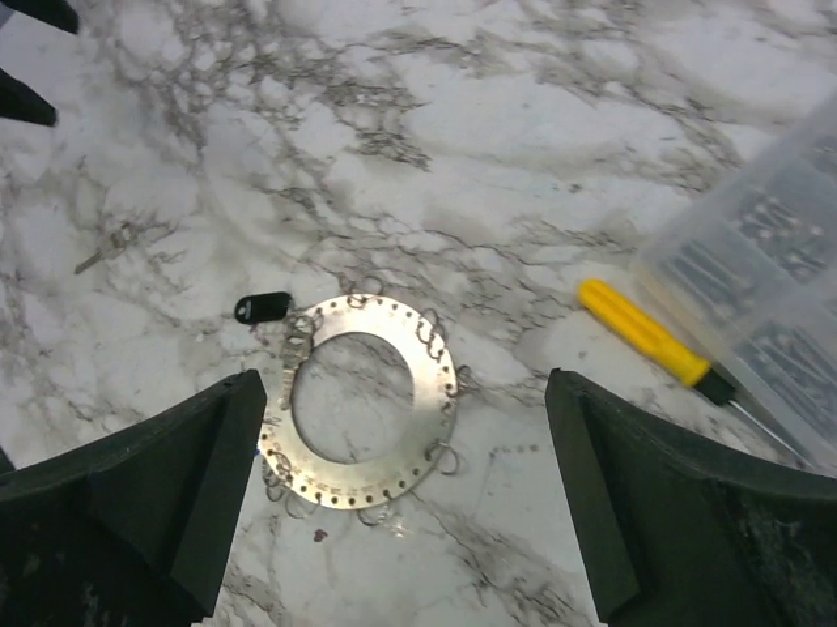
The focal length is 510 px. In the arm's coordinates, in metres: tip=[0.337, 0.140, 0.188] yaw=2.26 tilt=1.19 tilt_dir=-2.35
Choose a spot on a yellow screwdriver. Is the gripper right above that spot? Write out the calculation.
Yellow screwdriver: pixel (606, 303)
Going straight down, the gripper lands at: (488, 434)
Error right in the image ≈ 0.074 m
Error up in the image ≈ 0.070 m
Image right, in the arm's axes = (cos(yaw), sin(yaw)) = (cos(2.26), sin(2.26)) = (-0.636, 0.772)
Image up, in the arm's axes = (-sin(yaw), cos(yaw)) = (-0.772, -0.636)
Move = error right × image right + error up × image up = 0.074 × (-0.636, 0.772) + 0.070 × (-0.772, -0.636) = (-0.101, 0.013) m
Goal = tip + move = (0.337, 0.140) + (-0.101, 0.013) = (0.236, 0.153) m
Length of the move = √((-0.101)² + 0.013²) = 0.102 m
Lined up (within 0.02 m)? 0.102 ≥ 0.02, so no
